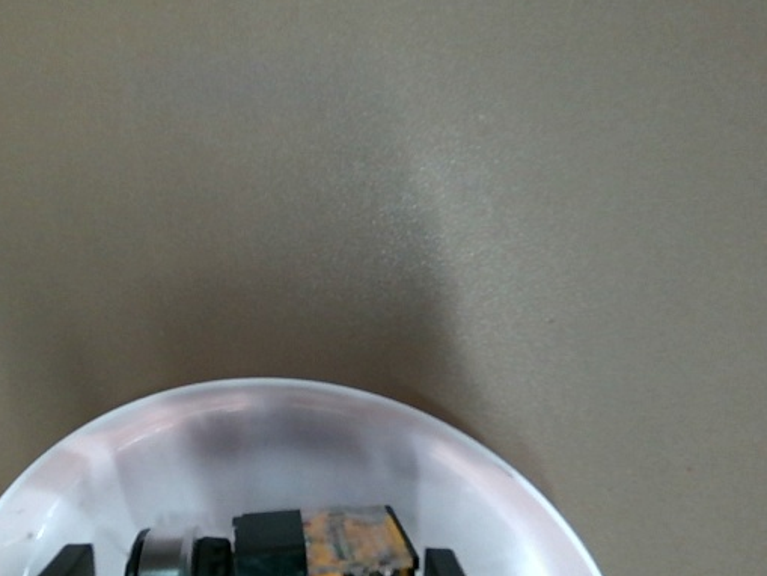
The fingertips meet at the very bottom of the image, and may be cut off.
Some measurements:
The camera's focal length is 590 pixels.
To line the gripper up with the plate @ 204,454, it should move 17 millimeters to the left and 31 millimeters up.
